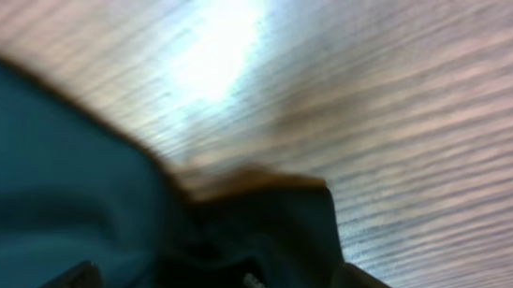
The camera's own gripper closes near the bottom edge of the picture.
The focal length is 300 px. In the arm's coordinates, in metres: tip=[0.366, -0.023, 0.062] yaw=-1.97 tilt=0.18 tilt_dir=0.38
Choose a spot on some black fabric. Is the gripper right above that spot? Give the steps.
Black fabric: at (46, 196)
Where the gripper would land: (232, 196)
Error right in the image ≈ -0.107 m
Error up in the image ≈ -0.006 m
Image right, in the arm's axes = (cos(yaw), sin(yaw)) = (cos(-1.97), sin(-1.97)) = (-0.389, -0.921)
Image up, in the arm's axes = (-sin(yaw), cos(yaw)) = (0.921, -0.389)
Move = error right · image right + error up · image up = -0.107 · (-0.389, -0.921) + (-0.006) · (0.921, -0.389) = (0.036, 0.101) m
Target = tip + move = (0.366, -0.023) + (0.036, 0.101) = (0.402, 0.078) m
Distance to move = √(0.036² + 0.101²) = 0.107 m
Lined up (within 0.02 m)? 0.107 ≥ 0.02, so no
